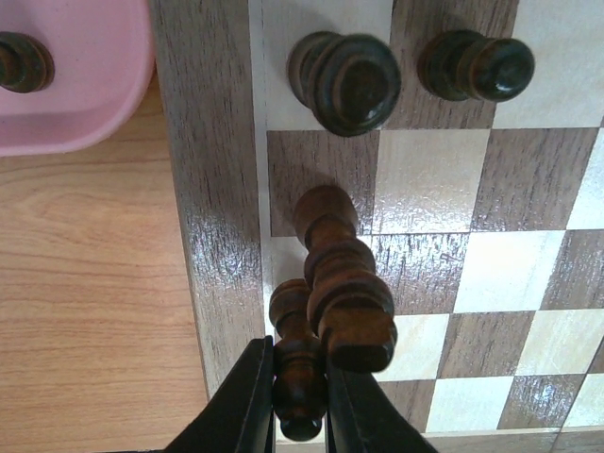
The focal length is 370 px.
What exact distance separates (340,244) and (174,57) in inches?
2.34

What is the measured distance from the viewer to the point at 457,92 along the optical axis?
0.268 ft

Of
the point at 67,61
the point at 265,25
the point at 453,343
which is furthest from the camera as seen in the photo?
the point at 453,343

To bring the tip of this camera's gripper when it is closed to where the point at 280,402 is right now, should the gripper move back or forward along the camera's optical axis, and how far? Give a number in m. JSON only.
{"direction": "back", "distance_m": 0.017}

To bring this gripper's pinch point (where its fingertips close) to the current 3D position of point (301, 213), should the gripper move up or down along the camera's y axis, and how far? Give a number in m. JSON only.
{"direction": "up", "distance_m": 0.038}

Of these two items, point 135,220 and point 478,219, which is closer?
point 478,219

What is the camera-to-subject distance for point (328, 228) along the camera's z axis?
8.7 cm

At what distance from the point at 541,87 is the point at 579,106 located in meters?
0.01

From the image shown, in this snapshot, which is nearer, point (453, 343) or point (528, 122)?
point (528, 122)

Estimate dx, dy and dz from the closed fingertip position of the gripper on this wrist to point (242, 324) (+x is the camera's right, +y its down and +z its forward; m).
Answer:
(-0.019, -0.003, 0.027)

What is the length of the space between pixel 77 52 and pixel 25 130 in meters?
0.03

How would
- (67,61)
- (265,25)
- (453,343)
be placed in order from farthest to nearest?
(453,343)
(67,61)
(265,25)

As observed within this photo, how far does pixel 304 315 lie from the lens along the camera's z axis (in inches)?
3.91

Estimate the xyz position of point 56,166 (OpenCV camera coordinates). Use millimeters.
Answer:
(-80, -21, 121)

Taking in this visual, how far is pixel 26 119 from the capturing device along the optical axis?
11.1cm

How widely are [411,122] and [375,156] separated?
0.01 metres

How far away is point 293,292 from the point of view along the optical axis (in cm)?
10.3

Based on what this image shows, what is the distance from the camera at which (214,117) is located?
0.306 ft

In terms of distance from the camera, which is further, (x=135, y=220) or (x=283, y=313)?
(x=135, y=220)

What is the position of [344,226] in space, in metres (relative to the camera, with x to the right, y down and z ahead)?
(0.011, 0.000, 0.087)

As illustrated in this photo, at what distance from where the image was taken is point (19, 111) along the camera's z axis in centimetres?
11.0

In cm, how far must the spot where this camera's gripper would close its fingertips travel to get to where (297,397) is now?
1.8

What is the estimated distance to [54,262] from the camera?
136 millimetres

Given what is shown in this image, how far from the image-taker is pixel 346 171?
0.10 m

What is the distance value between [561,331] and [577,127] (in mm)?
73

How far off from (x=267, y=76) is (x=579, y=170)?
0.297 ft

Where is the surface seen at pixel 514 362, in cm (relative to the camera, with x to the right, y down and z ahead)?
(8.0, 5.0, 13.5)
